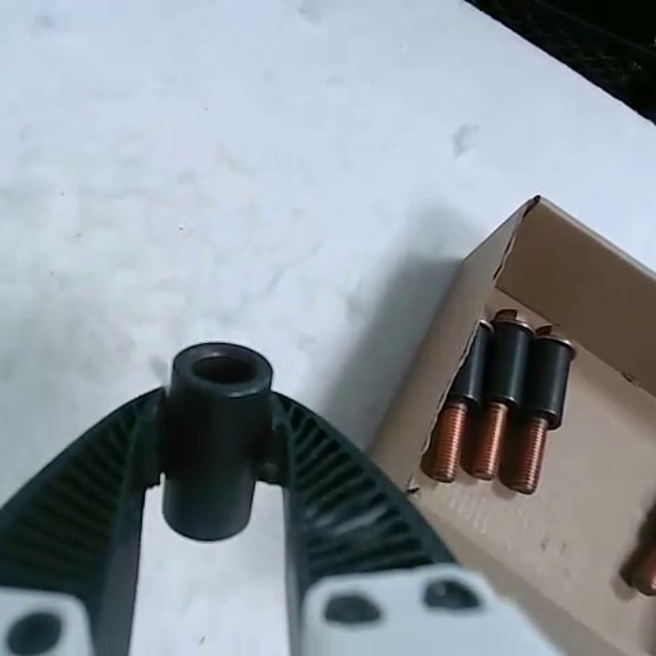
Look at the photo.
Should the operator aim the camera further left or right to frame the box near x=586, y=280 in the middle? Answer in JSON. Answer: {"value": "right"}
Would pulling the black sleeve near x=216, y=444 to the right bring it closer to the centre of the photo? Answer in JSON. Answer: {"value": "yes"}
